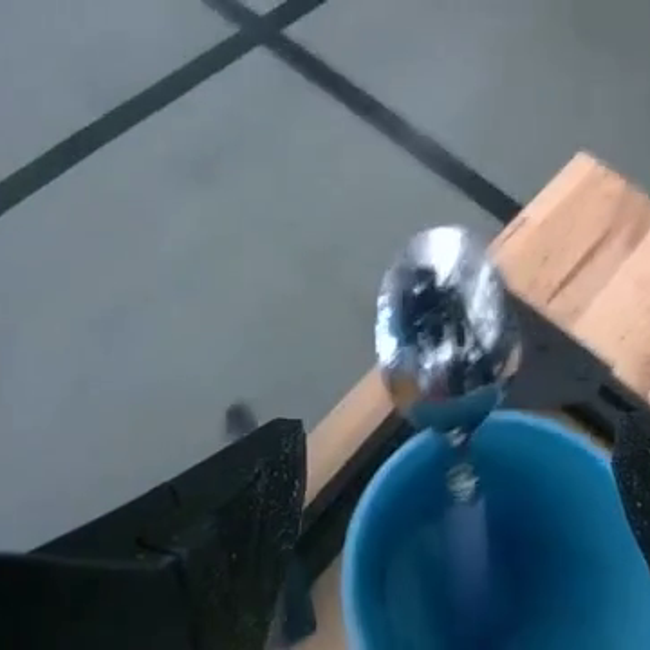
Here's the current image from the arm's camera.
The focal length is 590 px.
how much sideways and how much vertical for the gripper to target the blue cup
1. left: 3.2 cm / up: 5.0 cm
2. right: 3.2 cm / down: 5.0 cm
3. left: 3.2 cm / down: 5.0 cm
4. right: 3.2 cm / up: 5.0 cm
2
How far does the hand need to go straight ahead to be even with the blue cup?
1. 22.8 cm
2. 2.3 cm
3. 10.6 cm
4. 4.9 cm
4
